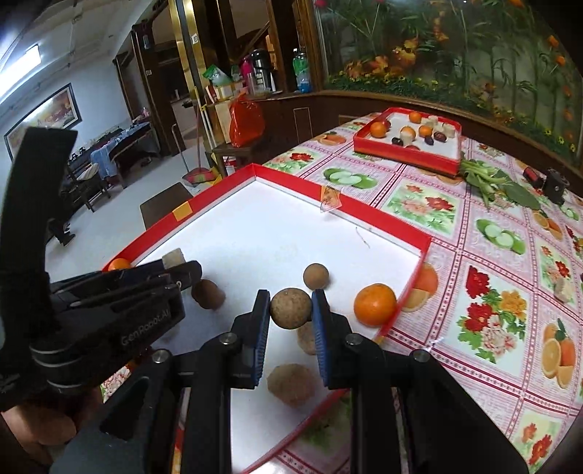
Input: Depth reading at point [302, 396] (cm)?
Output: 11.5 centimetres
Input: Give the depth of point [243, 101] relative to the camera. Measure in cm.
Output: 119.4 centimetres
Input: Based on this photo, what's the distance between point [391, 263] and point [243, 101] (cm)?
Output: 139.1 centimetres
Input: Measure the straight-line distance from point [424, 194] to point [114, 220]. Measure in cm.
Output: 282.8 centimetres
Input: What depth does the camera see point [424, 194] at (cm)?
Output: 27.1 centimetres
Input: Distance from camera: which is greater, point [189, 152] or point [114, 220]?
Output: Point [189, 152]
